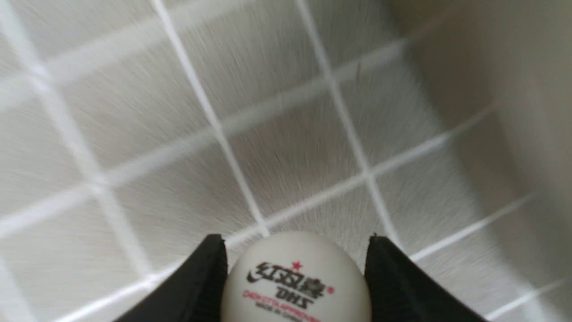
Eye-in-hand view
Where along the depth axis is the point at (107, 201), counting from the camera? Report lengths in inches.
About 5.7 inches
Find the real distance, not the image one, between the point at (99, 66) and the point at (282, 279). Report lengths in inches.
About 3.7 inches
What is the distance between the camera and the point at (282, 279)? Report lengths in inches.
About 4.1 inches
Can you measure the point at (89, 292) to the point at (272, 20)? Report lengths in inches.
About 4.7 inches
